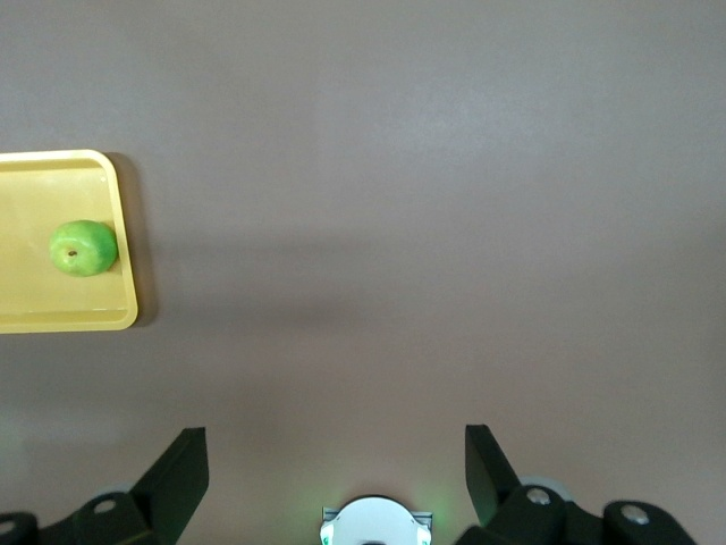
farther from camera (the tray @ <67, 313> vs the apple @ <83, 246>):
tray
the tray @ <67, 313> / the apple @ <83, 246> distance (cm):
16
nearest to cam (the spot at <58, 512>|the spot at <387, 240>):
spot at <387, 240>
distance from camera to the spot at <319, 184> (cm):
63
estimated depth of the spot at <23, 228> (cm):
66
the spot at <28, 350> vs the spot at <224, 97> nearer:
spot at <224, 97>
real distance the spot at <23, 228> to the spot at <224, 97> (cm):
37
